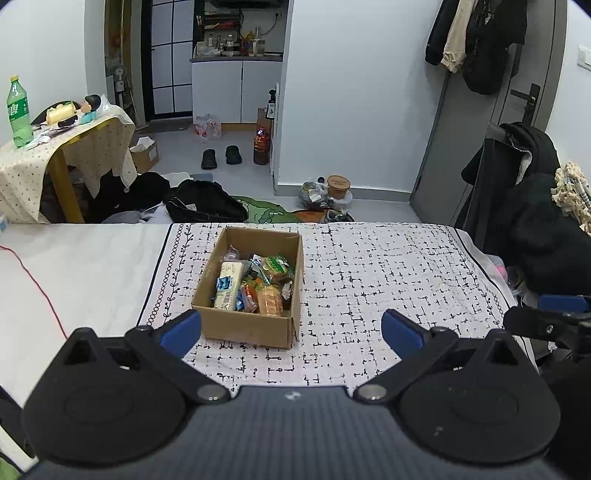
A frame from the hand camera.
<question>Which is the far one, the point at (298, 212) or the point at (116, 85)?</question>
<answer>My answer is the point at (116, 85).</answer>
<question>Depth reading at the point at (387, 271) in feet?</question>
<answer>2.0 feet or so.</answer>
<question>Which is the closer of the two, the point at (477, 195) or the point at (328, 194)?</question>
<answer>The point at (477, 195) is nearer.</answer>
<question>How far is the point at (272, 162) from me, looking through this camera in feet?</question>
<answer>It's 5.9 feet away.</answer>
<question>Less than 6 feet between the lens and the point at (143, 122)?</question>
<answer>no</answer>
